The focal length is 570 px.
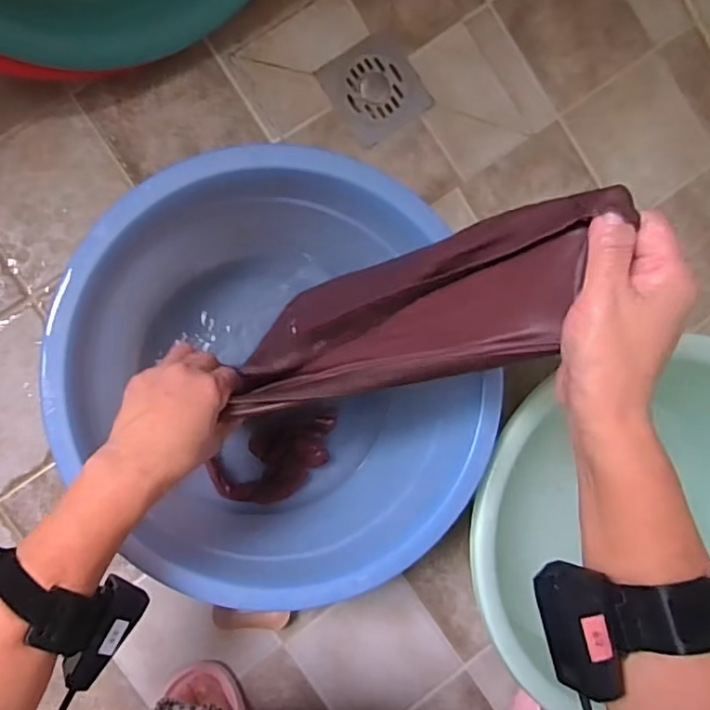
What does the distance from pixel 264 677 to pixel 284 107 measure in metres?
0.616

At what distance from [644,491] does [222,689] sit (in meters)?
0.458

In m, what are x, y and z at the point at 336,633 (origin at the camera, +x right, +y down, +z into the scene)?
(-0.023, 0.303, 0.600)

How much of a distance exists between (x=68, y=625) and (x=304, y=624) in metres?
0.338

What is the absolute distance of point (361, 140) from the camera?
2.129 ft

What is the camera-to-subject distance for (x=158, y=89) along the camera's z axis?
1.921 feet

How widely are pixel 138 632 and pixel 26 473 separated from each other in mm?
213

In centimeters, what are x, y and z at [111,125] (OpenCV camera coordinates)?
(-25.5, -23.6, 56.7)

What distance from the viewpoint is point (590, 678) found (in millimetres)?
323

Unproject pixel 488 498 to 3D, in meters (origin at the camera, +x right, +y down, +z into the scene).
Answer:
(0.114, 0.131, 0.527)

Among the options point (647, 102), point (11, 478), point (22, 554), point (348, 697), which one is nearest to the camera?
point (22, 554)

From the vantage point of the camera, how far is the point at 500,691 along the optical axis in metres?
0.650

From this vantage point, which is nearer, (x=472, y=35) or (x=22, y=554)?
(x=22, y=554)

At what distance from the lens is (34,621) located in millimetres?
292

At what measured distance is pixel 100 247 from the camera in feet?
1.323

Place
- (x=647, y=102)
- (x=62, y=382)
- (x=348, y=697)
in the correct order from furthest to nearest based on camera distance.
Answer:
(x=647, y=102)
(x=348, y=697)
(x=62, y=382)

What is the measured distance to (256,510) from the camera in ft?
1.854

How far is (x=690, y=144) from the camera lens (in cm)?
75.9

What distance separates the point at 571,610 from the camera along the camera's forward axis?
1.059 feet

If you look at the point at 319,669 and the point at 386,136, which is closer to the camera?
the point at 319,669

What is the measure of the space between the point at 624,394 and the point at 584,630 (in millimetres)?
129

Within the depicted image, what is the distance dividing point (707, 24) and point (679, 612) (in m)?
0.714

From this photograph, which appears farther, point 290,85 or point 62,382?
point 290,85
